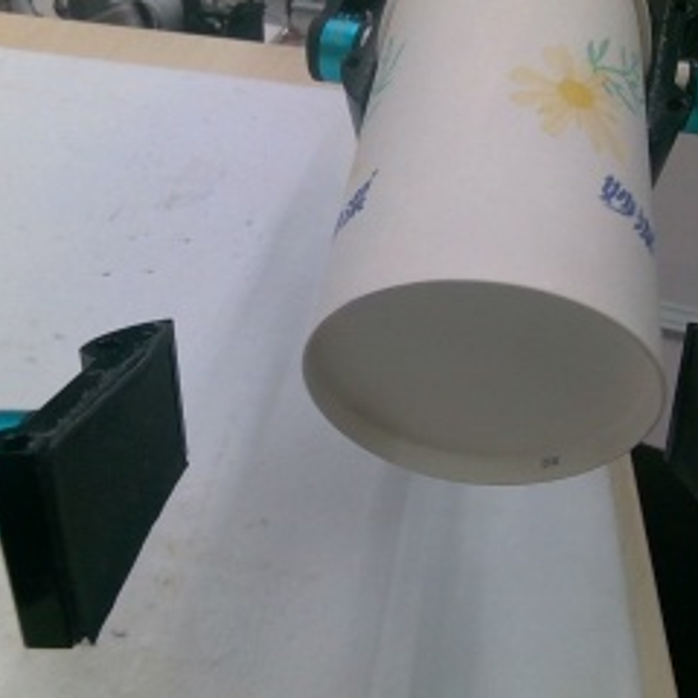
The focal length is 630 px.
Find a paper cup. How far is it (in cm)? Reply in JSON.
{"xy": [487, 309], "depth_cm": 8.0}
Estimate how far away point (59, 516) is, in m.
0.07
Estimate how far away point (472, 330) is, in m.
0.08
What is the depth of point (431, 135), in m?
0.09
